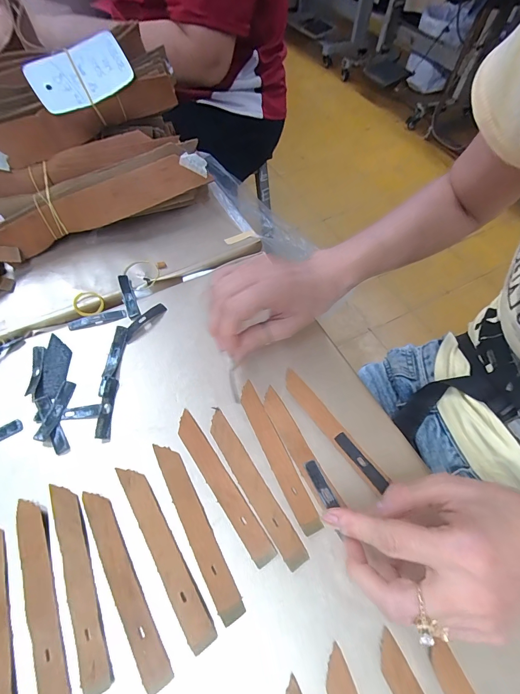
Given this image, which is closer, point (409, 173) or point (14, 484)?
point (14, 484)

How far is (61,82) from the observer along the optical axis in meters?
0.36

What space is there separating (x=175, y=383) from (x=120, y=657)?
183 millimetres

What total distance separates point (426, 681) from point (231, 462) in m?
0.18

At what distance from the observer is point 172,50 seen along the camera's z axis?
524 millimetres

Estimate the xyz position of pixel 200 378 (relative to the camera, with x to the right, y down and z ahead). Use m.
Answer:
(-0.053, 0.028, 0.300)

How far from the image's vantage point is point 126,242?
0.38 m

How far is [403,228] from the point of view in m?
0.33

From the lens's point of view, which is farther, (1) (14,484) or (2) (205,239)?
(2) (205,239)

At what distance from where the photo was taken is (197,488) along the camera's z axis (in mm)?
250

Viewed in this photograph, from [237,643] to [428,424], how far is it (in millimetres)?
262

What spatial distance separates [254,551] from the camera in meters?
0.23

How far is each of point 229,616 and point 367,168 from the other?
6.813 ft

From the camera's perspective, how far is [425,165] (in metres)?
1.91

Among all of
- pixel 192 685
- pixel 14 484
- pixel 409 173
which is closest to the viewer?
pixel 192 685

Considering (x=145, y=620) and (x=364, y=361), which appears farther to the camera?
(x=364, y=361)

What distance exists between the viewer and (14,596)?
0.21 metres

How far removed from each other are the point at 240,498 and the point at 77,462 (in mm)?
130

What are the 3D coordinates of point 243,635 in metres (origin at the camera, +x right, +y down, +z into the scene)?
(-0.010, 0.181, 0.208)

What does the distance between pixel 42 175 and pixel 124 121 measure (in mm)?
132

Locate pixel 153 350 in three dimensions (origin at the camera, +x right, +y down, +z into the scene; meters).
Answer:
(-0.101, 0.003, 0.313)

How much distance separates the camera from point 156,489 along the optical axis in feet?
0.81

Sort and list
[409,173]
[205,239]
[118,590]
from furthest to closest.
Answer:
[409,173], [205,239], [118,590]
